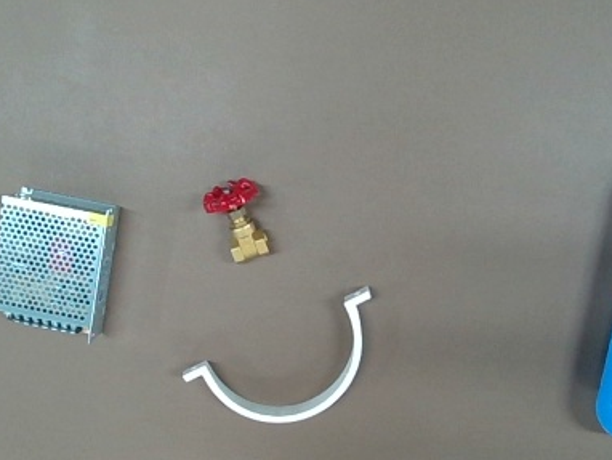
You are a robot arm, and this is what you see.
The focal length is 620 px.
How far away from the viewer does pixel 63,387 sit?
619 mm
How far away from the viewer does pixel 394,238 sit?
600 mm
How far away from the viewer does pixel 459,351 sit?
611 mm
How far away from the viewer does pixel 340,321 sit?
609 mm
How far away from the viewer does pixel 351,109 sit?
588 mm
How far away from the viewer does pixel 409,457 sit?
623 mm
